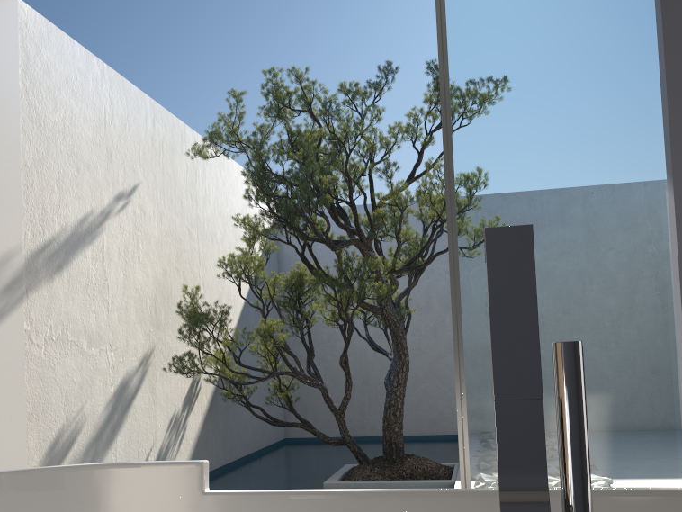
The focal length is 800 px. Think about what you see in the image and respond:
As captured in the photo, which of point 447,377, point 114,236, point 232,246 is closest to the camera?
point 114,236

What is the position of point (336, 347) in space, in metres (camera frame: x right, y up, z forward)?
(-0.05, -1.10, 9.45)

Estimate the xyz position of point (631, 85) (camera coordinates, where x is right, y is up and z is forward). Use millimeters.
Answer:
(1214, 708, 3439)

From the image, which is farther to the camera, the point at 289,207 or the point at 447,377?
the point at 447,377

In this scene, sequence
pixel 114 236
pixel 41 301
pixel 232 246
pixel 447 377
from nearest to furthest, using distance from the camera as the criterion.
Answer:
pixel 41 301 < pixel 114 236 < pixel 232 246 < pixel 447 377

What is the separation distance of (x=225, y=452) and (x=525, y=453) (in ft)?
22.0

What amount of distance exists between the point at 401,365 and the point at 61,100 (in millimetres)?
3227

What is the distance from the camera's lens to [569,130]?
11.4ft

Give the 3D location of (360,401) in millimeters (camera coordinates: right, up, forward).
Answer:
(229, -1723, 9323)

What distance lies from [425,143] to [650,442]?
3147 mm

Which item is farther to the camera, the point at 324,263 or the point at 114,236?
the point at 324,263

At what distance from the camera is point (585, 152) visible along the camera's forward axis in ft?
11.3

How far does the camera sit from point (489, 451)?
3361 millimetres

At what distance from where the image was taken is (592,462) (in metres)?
3.28

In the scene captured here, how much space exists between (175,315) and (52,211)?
1.91 meters

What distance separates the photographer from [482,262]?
11.4 ft

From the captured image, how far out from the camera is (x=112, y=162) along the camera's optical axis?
541 centimetres

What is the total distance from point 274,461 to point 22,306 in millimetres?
4064

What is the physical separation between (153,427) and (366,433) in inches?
158

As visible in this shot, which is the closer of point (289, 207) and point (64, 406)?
point (64, 406)

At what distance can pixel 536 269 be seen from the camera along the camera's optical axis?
3416 millimetres

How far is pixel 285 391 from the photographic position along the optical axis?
21.8 feet

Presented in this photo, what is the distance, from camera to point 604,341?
10.9 ft
